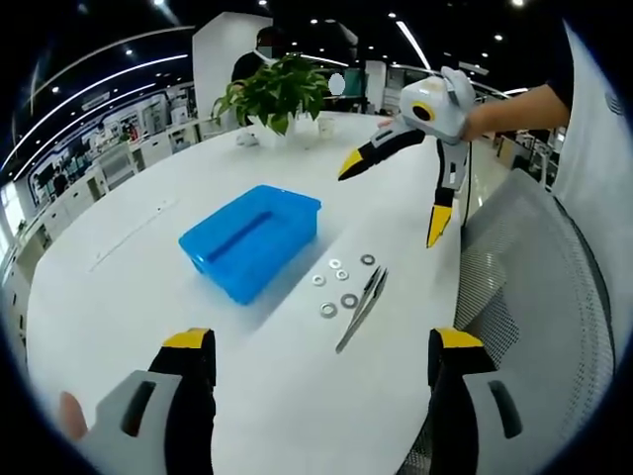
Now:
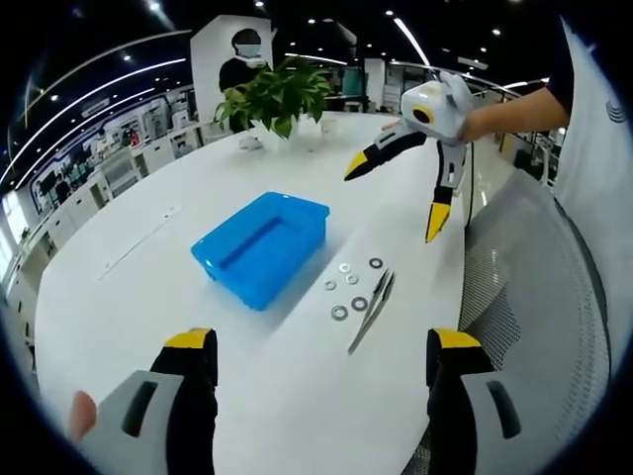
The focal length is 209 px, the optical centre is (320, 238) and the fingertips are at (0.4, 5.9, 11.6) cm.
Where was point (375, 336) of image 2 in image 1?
[366, 335]
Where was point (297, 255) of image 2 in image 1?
[285, 249]
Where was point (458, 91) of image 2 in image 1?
[460, 87]
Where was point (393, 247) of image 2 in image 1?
[387, 246]
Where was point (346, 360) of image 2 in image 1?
[335, 358]
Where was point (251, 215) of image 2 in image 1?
[242, 207]
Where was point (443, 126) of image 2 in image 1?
[444, 124]
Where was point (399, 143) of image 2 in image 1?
[396, 142]
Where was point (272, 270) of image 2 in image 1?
[258, 263]
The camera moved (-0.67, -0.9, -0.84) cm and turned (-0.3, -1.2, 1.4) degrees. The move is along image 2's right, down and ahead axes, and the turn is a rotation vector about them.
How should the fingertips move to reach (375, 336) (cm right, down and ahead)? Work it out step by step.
Match in image 1: (366, 335)
Lens distortion: small
With the camera's turn undone = (366, 335) rotated by (0.3, 1.2, -1.4) degrees = (373, 333)
Disparity in y = 333 - 336 = -3 px, too small to triangulate
Estimated depth ≈ 20.0 cm
Right of the camera ≈ 5.9 cm
Down from the camera ≈ 10.5 cm
From the fingertips = (right, down, depth) - fingertips = (5.9, 10.5, 20.0) - (0.4, 5.9, 11.6) = (5.5, 4.6, 8.4) cm
Between the fingers? no
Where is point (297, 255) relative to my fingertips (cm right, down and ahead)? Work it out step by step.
Match in image 1: (285, 249)
Lens distortion: small
With the camera's turn undone = (285, 249) rotated by (0.3, 1.2, -1.4) degrees = (290, 249)
Disparity in x = 290 - 297 = -7 px, too small to triangulate
Estimated depth ≈ 26.0 cm
Right of the camera = (x - centre x) * depth / focal length = (297 - 320) * 26.0 / 209 = -2.9 cm
Down from the camera = (y - centre y) * depth / focal length = (255 - 238) * 26.0 / 209 = 2.1 cm
From the fingertips = (right, down, depth) - fingertips = (-2.9, 2.1, 26.0) - (0.4, 5.9, 11.6) = (-3.3, -3.8, 14.4) cm
Between the fingers? no
